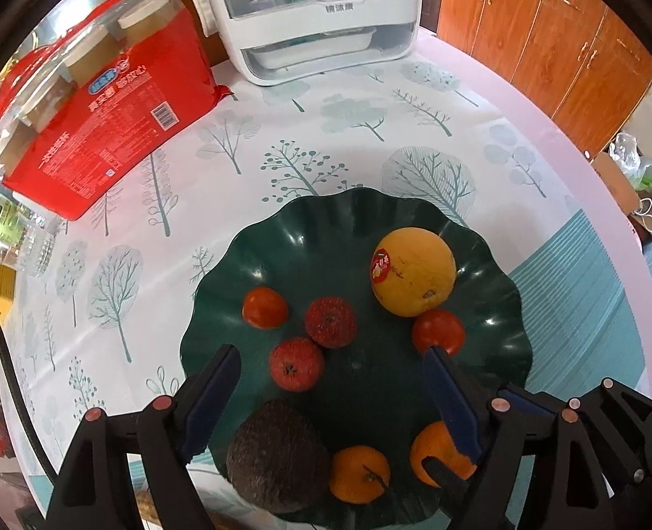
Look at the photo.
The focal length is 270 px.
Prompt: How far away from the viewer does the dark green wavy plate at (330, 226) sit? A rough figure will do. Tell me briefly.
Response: I'd estimate 8 inches.

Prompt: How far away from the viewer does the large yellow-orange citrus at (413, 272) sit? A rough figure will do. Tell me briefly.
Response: I'd estimate 6 inches.

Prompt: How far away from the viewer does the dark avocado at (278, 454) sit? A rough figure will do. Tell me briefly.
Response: I'd estimate 4 inches.

